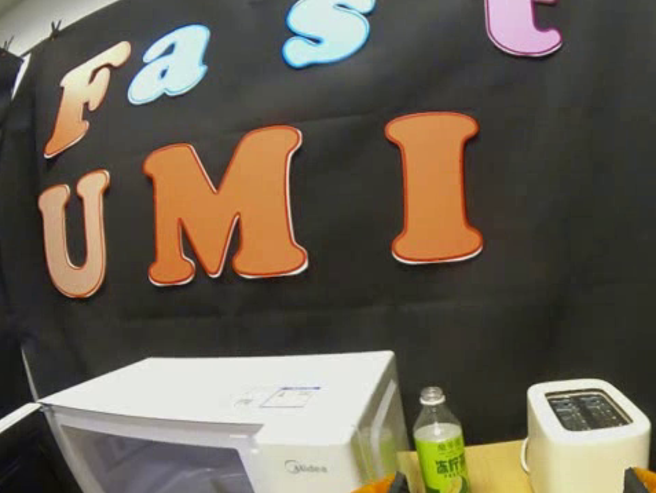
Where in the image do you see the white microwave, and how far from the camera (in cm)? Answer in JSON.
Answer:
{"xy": [230, 411], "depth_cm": 37.2}

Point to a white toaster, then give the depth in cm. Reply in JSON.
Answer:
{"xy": [585, 452], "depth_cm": 33.8}

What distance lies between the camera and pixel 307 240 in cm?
80.4

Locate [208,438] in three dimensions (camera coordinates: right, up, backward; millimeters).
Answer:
(-120, -177, -346)

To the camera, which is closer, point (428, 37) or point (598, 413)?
point (598, 413)

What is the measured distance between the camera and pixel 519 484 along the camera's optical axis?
47.8 cm

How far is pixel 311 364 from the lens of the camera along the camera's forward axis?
54.8cm

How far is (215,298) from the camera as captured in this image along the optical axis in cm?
85.1

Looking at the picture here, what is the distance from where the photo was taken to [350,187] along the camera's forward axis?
31.10 inches

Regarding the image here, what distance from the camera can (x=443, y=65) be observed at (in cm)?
76.5

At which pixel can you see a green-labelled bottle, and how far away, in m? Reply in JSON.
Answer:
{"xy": [444, 459], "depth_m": 0.448}

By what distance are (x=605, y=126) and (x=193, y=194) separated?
813 millimetres

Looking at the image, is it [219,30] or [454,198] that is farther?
[219,30]

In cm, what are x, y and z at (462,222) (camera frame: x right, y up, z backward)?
(23.3, 4.9, -74.1)

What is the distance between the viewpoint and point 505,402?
0.699 metres

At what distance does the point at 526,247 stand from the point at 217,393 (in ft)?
1.866

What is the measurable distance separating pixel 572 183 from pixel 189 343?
2.710ft

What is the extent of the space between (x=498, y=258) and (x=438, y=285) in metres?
0.120

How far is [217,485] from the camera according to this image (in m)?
0.549

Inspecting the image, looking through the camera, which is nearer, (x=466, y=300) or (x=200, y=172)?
(x=466, y=300)
